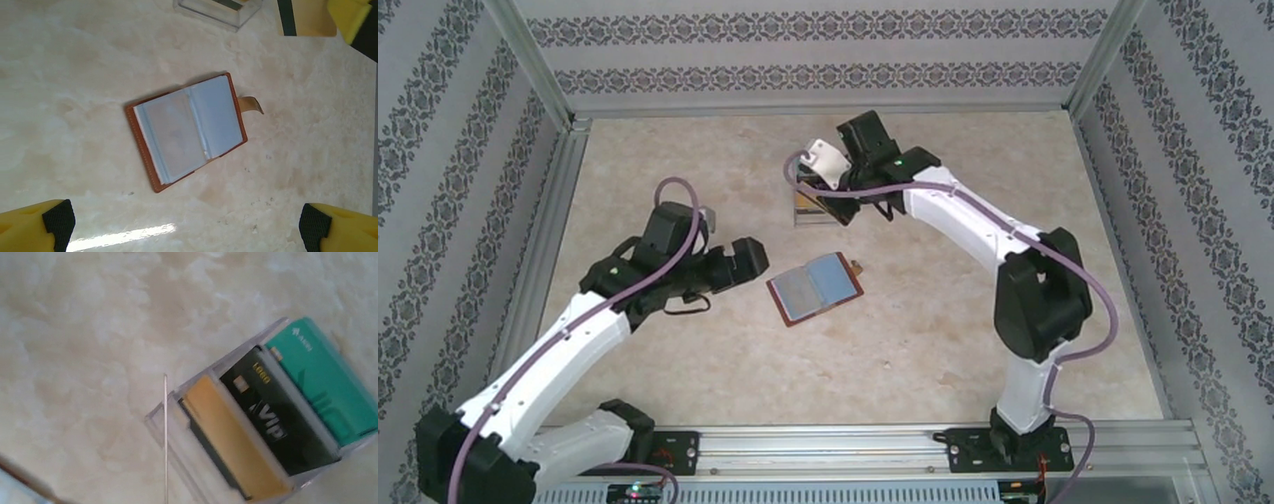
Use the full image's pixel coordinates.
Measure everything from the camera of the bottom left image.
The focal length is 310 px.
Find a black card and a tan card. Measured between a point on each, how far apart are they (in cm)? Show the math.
Black card: pixel (279, 419), depth ≈ 21.1 cm
Tan card: pixel (232, 437), depth ≈ 20.8 cm
Offset in the image plane ≈ 3.5 cm
Depth offset = 21.1 - 20.8 = 0.3 cm
Distance = sqrt(offset in the image plane^2 + depth offset^2) = sqrt(3.5^2 + 0.3^2) = 3.5 cm
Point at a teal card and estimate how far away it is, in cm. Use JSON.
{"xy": [327, 389], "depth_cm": 20.5}
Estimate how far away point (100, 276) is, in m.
0.279
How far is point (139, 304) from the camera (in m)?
0.276
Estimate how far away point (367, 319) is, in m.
0.299
